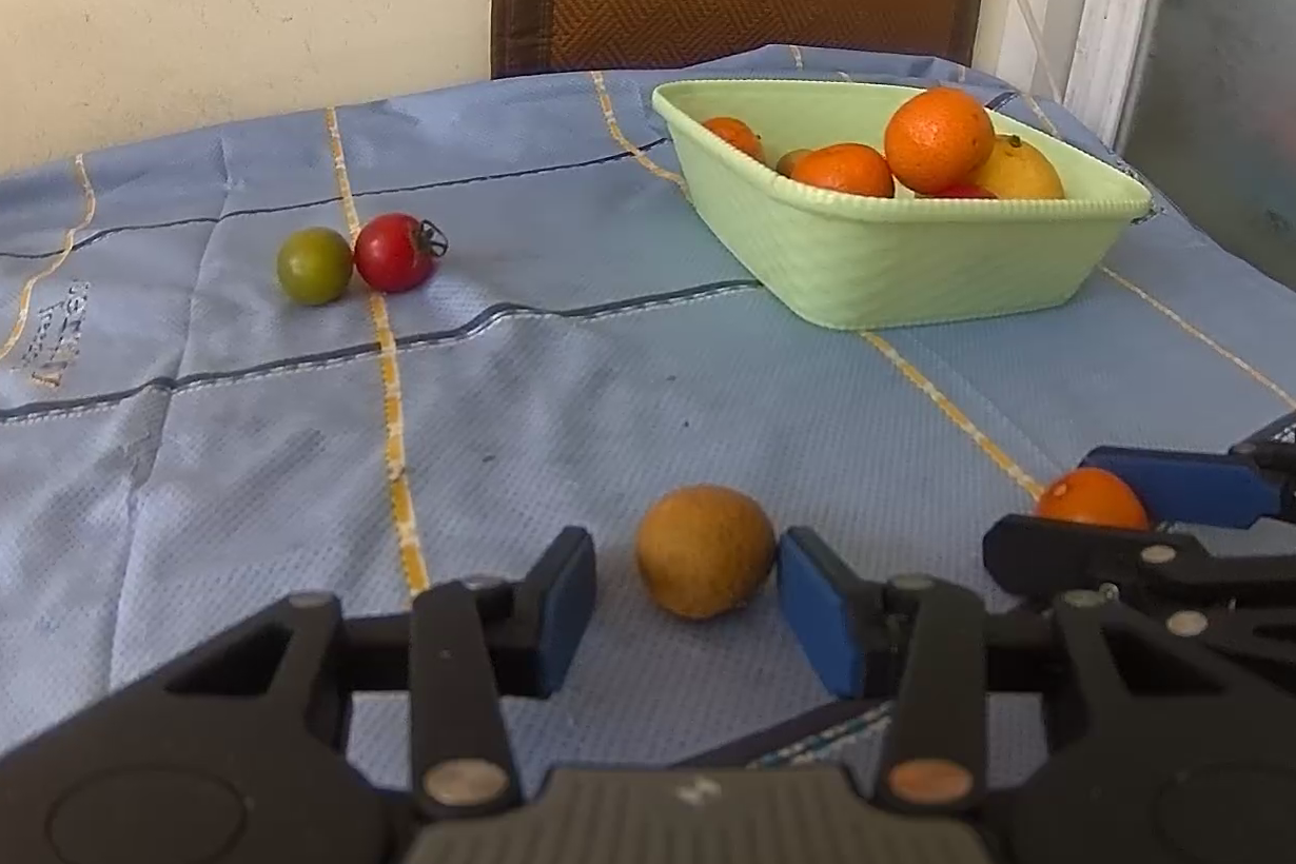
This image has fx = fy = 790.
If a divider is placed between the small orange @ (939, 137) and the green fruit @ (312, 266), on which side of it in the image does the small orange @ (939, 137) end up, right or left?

right

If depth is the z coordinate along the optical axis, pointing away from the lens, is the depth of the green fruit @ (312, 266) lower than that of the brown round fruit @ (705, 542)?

no

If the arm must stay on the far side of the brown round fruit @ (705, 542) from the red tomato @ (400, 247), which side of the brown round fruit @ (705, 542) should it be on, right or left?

right

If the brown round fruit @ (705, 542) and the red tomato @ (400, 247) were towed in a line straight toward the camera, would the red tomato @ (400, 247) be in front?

no

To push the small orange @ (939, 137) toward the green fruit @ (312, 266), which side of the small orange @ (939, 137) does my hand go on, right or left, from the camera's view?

right

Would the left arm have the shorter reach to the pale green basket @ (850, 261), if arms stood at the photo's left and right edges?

no

